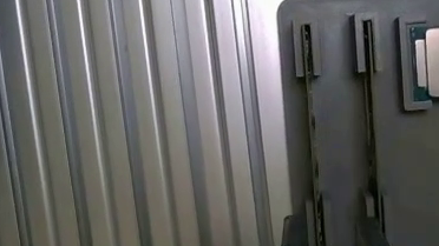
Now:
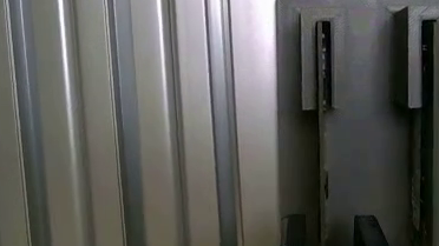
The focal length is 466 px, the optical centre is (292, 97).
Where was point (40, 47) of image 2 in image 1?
[131, 50]
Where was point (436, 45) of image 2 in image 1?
[370, 35]
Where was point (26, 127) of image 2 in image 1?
[124, 101]
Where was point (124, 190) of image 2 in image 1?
[188, 137]
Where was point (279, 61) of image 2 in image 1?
[281, 50]
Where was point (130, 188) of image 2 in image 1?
[191, 136]
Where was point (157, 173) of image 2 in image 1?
[208, 125]
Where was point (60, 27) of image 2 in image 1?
[143, 37]
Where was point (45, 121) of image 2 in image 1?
[136, 96]
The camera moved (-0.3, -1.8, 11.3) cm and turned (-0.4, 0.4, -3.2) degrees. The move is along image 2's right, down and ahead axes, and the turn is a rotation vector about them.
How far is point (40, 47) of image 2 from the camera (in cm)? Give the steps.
In image 1: (131, 50)
Lens distortion: small
Corrected for the turn = (131, 50) rotated by (0.4, -0.4, 3.2) degrees = (130, 38)
Disparity in x = 130 - 40 = 90 px
Pixels from centre = 130 - 292 = -162 px
Depth = (focal length × move right - pixels from centre × move ahead) / disparity = (466 × (-0.3) - (-162) × 11.3) / 90 = (-139.8 - (-1830.6)) / 90 = 1690.8 / 90 = 18.8 cm
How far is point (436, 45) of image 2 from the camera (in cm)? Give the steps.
In image 1: (370, 35)
Lens distortion: small
Corrected for the turn = (370, 35) rotated by (0.4, -0.4, 3.2) degrees = (370, 36)
Disparity in x = 370 - 436 = -66 px
Pixels from centre = 370 - 292 = 78 px
Depth = (focal length × move right - pixels from centre × move ahead) / disparity = (466 × (-0.3) - 78 × 11.3) / (-66) = (-139.8 - 881.4) / (-66) = -1021.2 / (-66) = 15.5 cm
